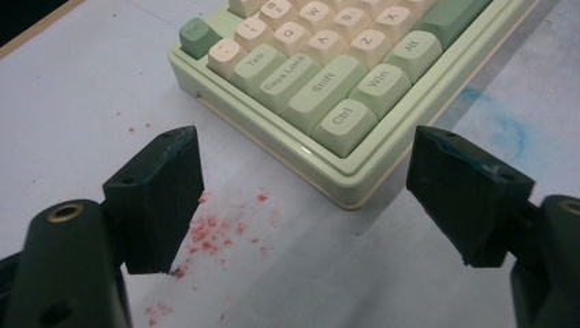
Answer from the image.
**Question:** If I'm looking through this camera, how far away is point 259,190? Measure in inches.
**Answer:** Approximately 5.7 inches.

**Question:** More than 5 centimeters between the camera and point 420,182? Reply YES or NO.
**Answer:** YES

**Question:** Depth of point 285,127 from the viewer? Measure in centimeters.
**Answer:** Close to 13.0 centimeters.

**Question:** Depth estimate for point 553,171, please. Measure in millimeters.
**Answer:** 116 millimeters, roughly.

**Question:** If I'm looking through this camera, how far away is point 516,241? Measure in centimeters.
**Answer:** Close to 7.1 centimeters.

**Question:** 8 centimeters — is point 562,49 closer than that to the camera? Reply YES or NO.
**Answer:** NO

